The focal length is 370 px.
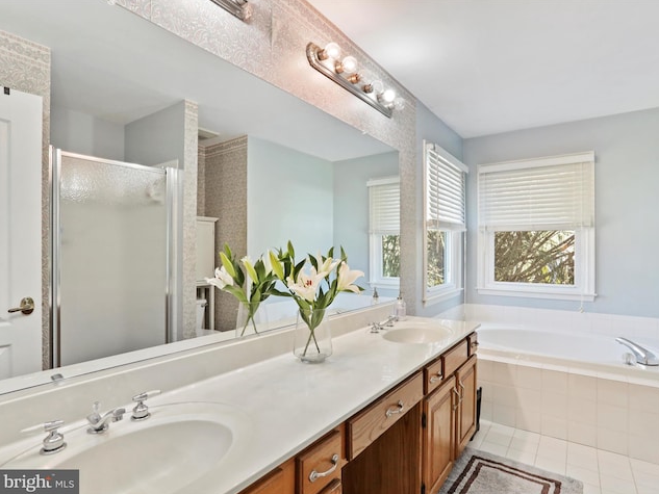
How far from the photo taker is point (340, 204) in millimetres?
2003

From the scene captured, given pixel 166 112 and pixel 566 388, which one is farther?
pixel 566 388

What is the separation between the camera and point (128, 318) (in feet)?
3.64

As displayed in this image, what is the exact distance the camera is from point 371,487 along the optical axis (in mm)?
1683

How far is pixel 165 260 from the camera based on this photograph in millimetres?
1201

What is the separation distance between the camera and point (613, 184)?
3.15 meters

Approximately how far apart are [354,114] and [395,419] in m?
1.64

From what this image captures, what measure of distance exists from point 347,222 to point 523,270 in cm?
247

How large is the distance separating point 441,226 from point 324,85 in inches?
68.7

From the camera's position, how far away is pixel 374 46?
2.12 metres

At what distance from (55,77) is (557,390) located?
2.99 meters

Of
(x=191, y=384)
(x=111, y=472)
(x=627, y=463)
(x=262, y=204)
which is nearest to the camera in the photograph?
(x=111, y=472)

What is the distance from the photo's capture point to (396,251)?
2498 mm

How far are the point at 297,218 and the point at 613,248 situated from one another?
2.97m

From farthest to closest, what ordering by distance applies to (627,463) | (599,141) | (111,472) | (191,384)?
1. (599,141)
2. (627,463)
3. (191,384)
4. (111,472)

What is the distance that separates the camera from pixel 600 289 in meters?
3.23

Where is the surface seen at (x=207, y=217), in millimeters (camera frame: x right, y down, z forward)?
(-436, -104, 1321)

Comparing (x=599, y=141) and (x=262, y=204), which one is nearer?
(x=262, y=204)

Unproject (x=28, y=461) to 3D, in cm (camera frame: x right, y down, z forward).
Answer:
(-60, 43, 74)

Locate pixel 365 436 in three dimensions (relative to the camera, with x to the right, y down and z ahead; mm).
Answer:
(112, 581, 1130)

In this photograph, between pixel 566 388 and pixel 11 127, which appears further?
pixel 566 388

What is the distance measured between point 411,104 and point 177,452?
8.75ft

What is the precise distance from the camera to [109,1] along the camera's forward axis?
104cm
